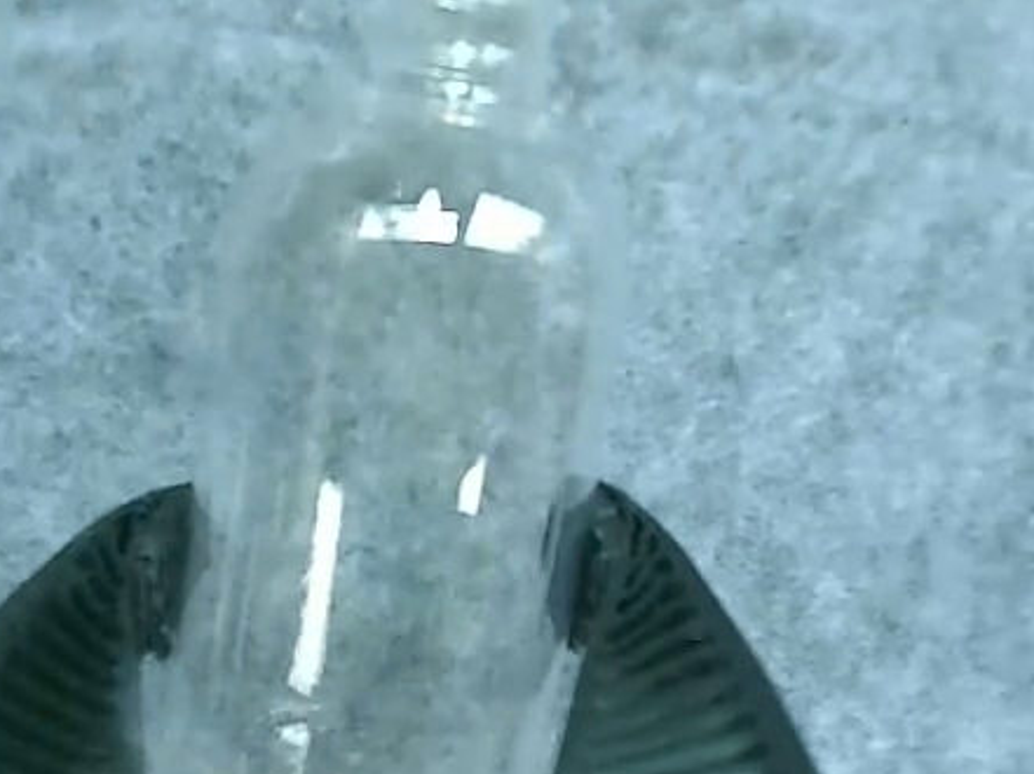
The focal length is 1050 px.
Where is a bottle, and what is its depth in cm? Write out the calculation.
Position in the image: (409, 315)
Endpoints: (209, 336), (599, 388)
Apparent span = √((599 − 209)² + (388 − 336)²) = 393 px
True span ≈ 4.5 cm
Depth = focal length × true span ÷ apparent span = 1050 × 4.5 ÷ 393 = 12.0 cm
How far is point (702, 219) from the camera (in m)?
0.123
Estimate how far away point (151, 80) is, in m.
0.114
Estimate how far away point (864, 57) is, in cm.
12.0
